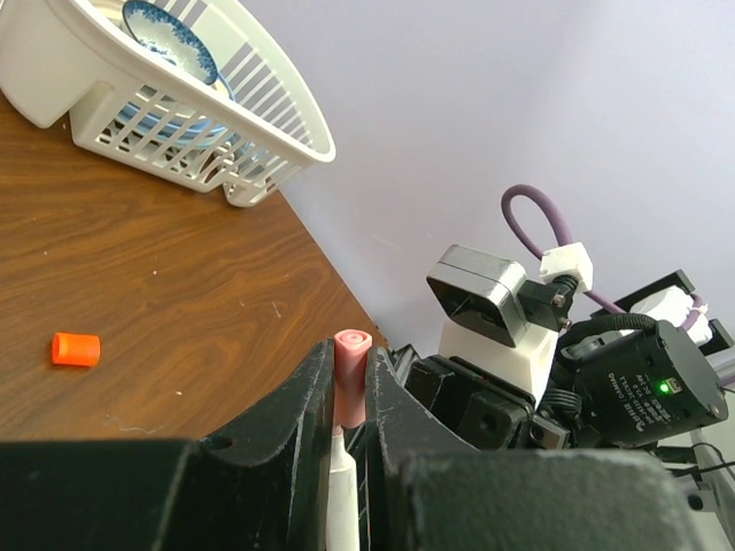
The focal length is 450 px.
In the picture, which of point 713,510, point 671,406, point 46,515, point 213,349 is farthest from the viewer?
point 713,510

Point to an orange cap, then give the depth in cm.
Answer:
(76,348), 36.2 cm

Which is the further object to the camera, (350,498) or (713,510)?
(713,510)

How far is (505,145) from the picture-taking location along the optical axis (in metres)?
0.745

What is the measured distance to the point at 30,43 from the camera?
40.7cm

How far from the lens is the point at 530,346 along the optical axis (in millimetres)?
208

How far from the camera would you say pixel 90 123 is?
46.3cm

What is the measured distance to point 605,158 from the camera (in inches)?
27.71

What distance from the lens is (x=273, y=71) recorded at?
2.429ft

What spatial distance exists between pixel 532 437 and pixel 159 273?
43.4cm

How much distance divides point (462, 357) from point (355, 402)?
0.109 metres

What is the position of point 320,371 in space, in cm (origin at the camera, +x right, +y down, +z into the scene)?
(-1.4, 2.4, 11.5)

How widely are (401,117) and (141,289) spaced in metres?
0.526

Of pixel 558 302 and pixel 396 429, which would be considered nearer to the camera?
pixel 396 429

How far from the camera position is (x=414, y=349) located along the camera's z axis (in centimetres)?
90.3

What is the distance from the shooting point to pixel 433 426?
3.22 inches

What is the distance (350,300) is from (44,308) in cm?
50.9

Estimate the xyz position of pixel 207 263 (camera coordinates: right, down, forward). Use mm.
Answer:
(-211, -20, 563)
